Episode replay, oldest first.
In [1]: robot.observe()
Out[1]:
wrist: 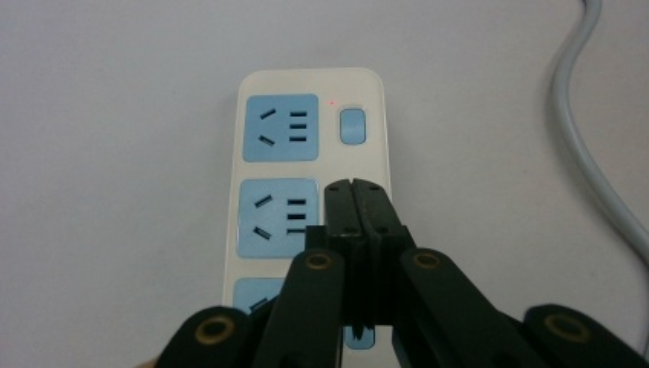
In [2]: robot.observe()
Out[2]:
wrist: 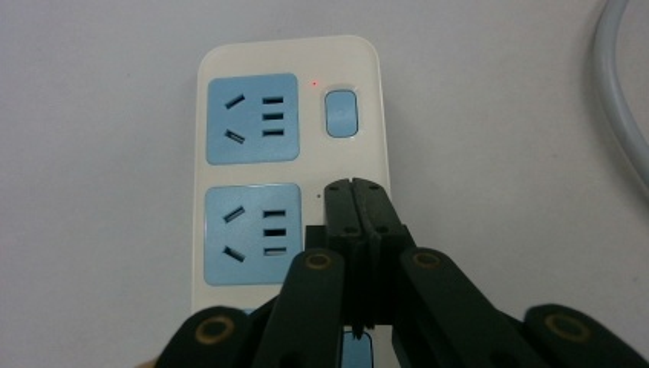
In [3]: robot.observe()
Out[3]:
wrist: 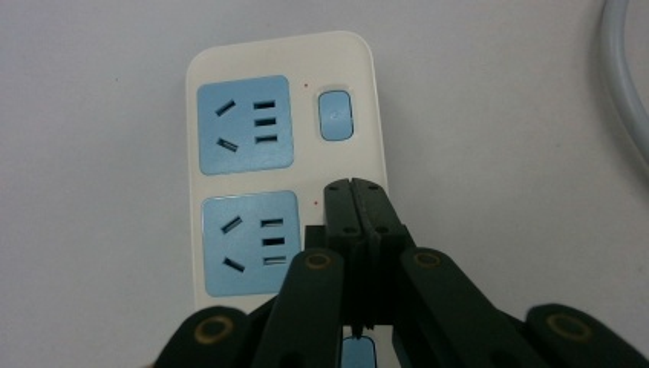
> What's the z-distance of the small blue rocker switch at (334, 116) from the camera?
The distance between the lens and the small blue rocker switch at (334, 116) is 4.6 inches.
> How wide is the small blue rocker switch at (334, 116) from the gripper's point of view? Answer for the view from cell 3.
The small blue rocker switch at (334, 116) is approximately 0.4 inches in width.
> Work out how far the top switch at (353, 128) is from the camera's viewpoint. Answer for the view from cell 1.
The top switch at (353, 128) appears at a camera distance of 6.0 inches.
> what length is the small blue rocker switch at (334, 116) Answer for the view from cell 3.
At its longest, the small blue rocker switch at (334, 116) measures roughly 0.7 inches.
